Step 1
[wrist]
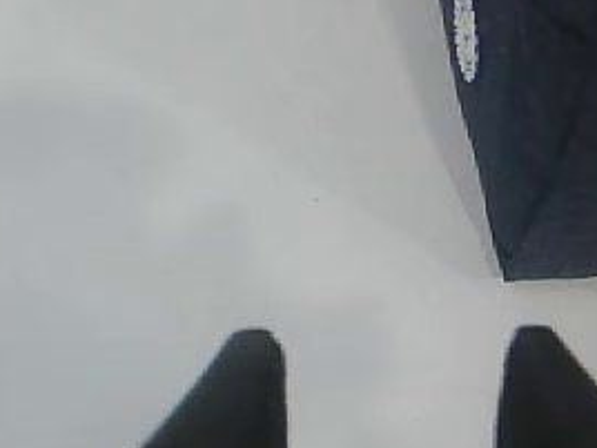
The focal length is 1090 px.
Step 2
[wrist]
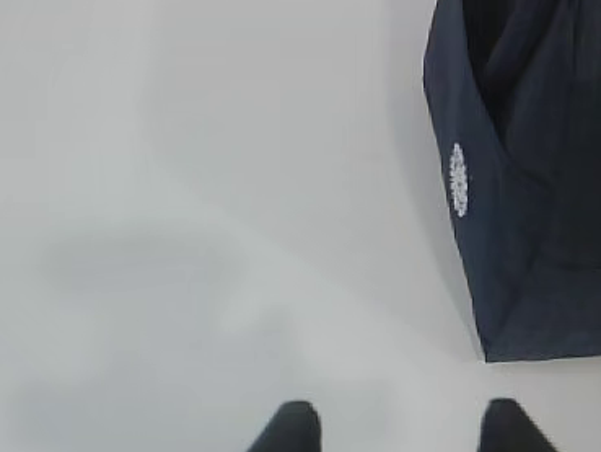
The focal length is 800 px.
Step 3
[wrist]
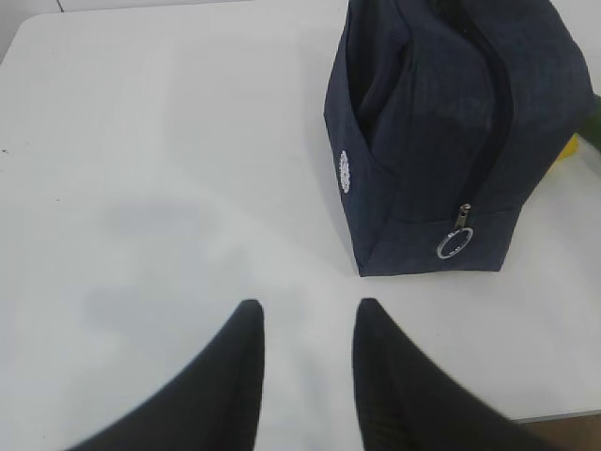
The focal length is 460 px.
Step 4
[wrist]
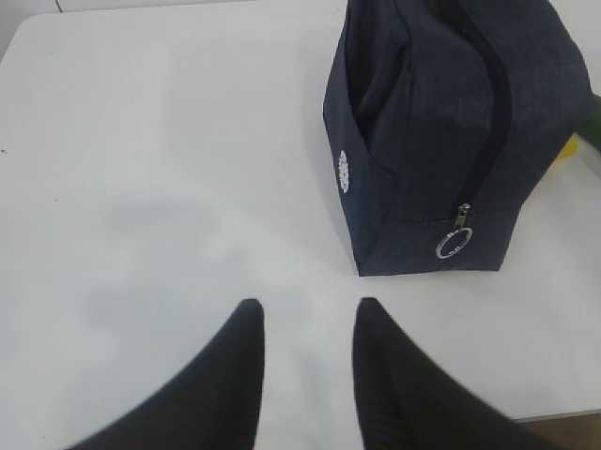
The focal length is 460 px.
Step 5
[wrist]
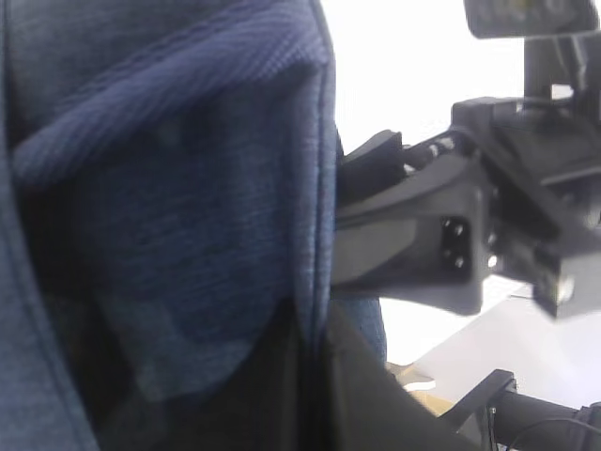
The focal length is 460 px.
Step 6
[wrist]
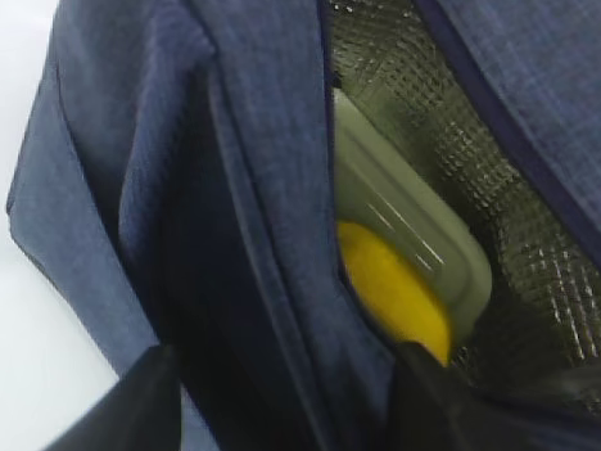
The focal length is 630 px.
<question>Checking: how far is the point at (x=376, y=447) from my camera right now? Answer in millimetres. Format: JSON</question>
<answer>{"answer_mm": 110}</answer>
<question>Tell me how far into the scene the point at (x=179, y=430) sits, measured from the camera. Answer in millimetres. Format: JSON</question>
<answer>{"answer_mm": 112}</answer>
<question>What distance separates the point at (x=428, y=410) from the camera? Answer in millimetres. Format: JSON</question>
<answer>{"answer_mm": 94}</answer>
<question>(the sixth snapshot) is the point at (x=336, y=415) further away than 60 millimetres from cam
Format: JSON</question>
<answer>{"answer": true}</answer>
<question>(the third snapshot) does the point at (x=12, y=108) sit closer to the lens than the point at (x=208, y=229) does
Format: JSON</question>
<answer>{"answer": false}</answer>
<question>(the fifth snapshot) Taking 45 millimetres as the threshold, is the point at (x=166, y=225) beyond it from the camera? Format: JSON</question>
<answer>{"answer": true}</answer>
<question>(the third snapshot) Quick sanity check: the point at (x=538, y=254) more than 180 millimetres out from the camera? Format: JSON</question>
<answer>{"answer": true}</answer>
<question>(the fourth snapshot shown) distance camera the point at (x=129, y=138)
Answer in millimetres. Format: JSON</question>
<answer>{"answer_mm": 475}</answer>
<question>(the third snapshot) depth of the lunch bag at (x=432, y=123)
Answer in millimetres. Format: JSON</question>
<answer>{"answer_mm": 268}</answer>
